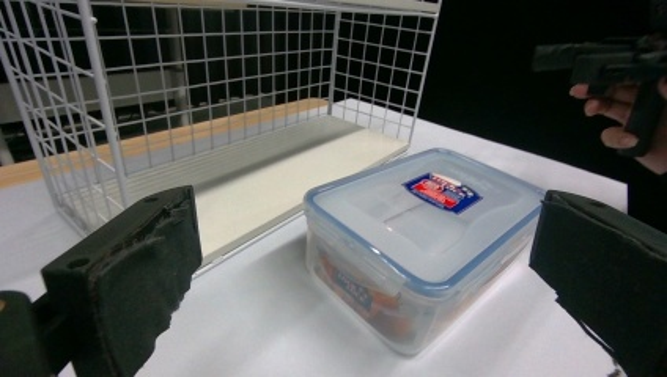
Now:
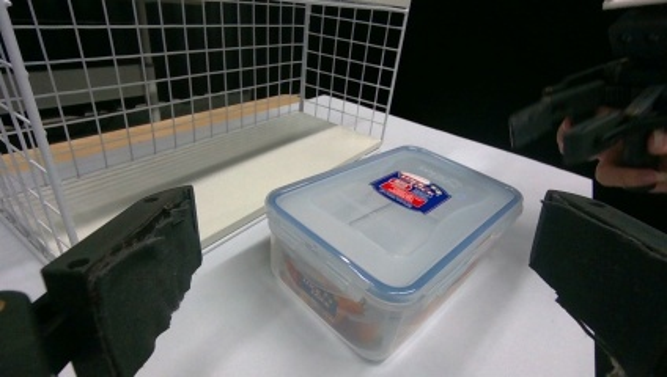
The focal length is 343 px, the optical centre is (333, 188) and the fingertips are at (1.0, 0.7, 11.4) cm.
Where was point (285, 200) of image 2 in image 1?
[322, 198]
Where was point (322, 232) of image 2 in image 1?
[358, 229]
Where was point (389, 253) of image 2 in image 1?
[424, 251]
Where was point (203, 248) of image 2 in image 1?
[242, 244]
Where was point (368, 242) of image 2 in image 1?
[403, 240]
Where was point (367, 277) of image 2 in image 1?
[403, 272]
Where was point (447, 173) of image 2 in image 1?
[478, 175]
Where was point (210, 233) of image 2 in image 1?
[249, 229]
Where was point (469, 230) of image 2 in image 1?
[501, 230]
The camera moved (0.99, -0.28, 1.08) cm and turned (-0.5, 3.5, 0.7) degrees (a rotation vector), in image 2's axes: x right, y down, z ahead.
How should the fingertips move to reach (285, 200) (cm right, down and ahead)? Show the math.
Same point in image 1: (322, 198)
Lens distortion: small
Without the rotation = (322, 198) rotated by (0.5, -3.5, -0.7) degrees = (301, 195)
Shift in x = 301 − 285 = 16 px
Pixels from centre = 301 − 333 = -32 px
Depth = (focal length × move right − pixels from centre × move ahead) / shift = (343 × 0.99 − (-32) × 1.08) / 16 = (339.57 − (-34.56)) / 16 = 374.13 / 16 = 23.4 cm
Right of the camera = (x − centre x) × depth / focal length = (285 − 333) × 23.4 / 343 = -3.3 cm
Down from the camera = (y − centre y) × depth / focal length = (200 − 188) × 23.4 / 343 = 0.8 cm
Offset = (right, down, depth) − fingertips = (-3.3, 0.8, 23.4) − (1.0, 0.7, 11.4) = (-4.3, 0.1, 12.0) cm
Between the fingers? no
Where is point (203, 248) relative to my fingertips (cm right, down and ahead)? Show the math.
Same point in image 1: (242, 244)
Lens distortion: small
Without the rotation = (242, 244) rotated by (0.5, -3.5, -0.7) degrees = (220, 243)
Shift in x = 220 − 203 = 17 px
Pixels from centre = 220 − 333 = -113 px
Depth = (focal length × move right − pixels from centre × move ahead) / shift = (343 × 0.99 − (-113) × 1.08) / 17 = (339.57 − (-122.04)) / 17 = 461.61 / 17 = 27.2 cm
Right of the camera = (x − centre x) × depth / focal length = (203 − 333) × 27.2 / 343 = -10.3 cm
Down from the camera = (y − centre y) × depth / focal length = (248 − 188) × 27.2 / 343 = 4.8 cm
Offset = (right, down, depth) − fingertips = (-10.3, 4.8, 27.2) − (1.0, 0.7, 11.4) = (-11.3, 4.1, 15.8) cm
Between the fingers? no
